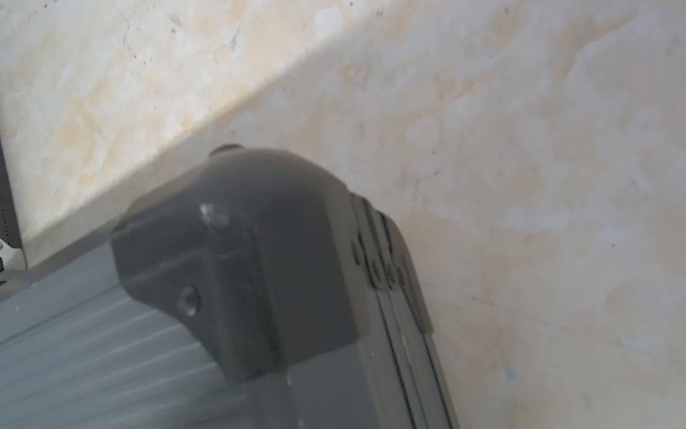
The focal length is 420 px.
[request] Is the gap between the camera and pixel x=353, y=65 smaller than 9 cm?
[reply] No.
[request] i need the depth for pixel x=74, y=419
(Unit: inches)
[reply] Depth: 3.5 in.
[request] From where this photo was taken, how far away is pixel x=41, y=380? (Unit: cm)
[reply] About 9.3 cm.
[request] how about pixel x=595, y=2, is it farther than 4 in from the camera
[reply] Yes.
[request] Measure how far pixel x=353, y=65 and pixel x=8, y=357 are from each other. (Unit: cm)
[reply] Around 16.1 cm, point to point.
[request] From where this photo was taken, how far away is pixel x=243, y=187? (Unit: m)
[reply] 0.078 m or so.
